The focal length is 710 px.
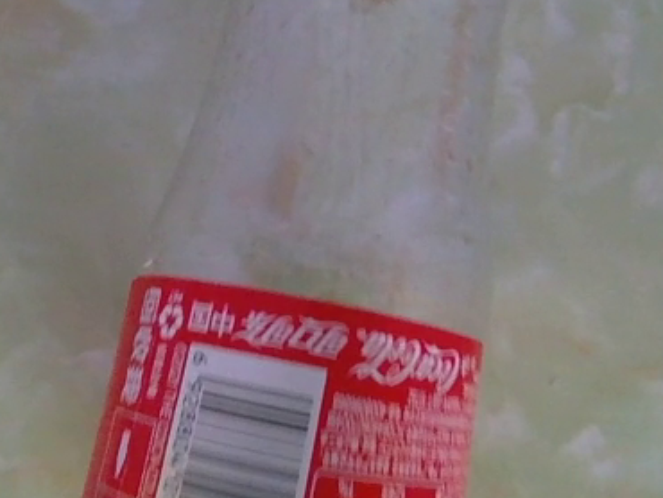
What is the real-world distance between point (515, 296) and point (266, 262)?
0.276ft

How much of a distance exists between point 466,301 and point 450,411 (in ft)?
0.20

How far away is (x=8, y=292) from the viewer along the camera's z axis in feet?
0.50

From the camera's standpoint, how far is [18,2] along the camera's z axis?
161mm

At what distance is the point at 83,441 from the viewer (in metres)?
0.15

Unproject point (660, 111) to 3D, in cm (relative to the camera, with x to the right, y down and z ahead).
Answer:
(8.5, -3.6, 18.1)

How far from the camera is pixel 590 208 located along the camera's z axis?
0.572 ft

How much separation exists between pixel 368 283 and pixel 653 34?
12.9 centimetres

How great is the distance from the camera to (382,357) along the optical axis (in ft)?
0.32

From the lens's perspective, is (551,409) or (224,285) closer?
(224,285)

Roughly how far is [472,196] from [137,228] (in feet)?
0.26

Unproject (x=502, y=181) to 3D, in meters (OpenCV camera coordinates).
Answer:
(0.042, -0.017, 0.172)

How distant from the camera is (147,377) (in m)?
0.10

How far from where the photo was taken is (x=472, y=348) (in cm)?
11.3

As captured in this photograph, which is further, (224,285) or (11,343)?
(11,343)

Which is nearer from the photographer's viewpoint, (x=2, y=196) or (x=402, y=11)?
(x=2, y=196)

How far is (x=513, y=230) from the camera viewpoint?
0.559 ft
